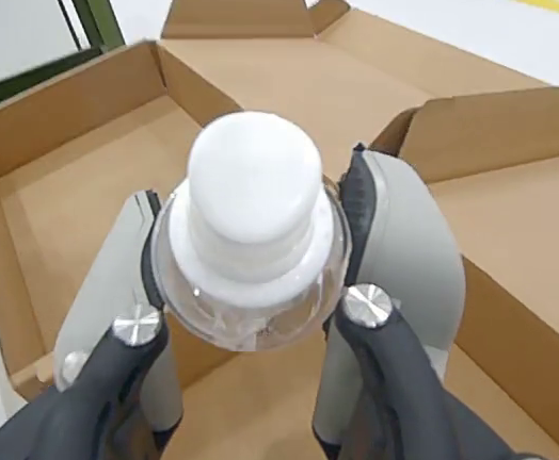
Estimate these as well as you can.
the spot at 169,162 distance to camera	47 centimeters
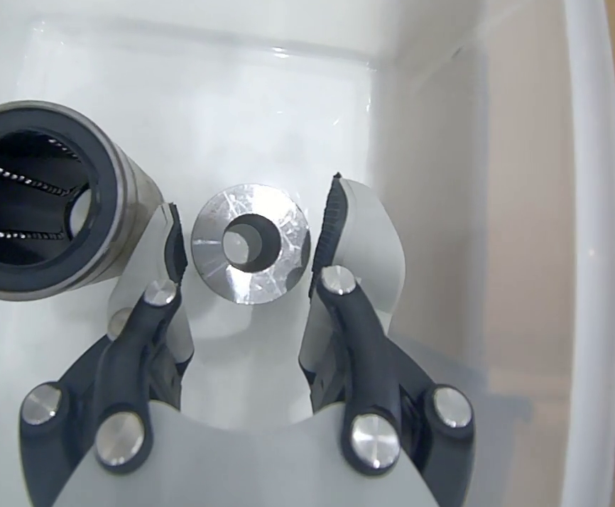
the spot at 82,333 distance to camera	14 centimeters
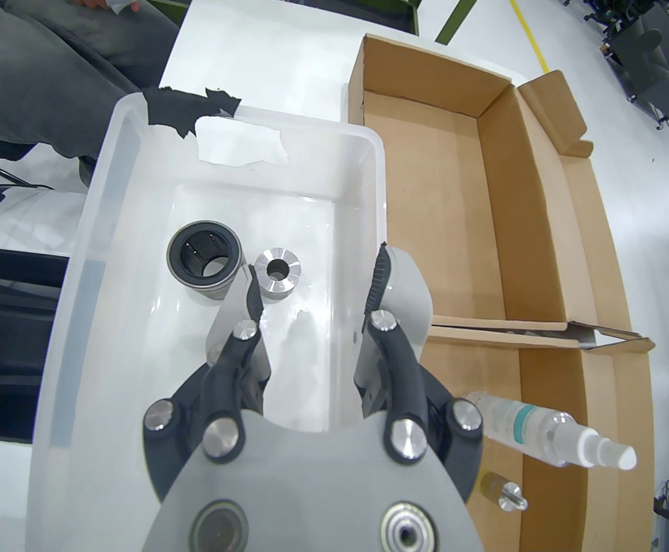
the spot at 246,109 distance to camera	18 centimeters
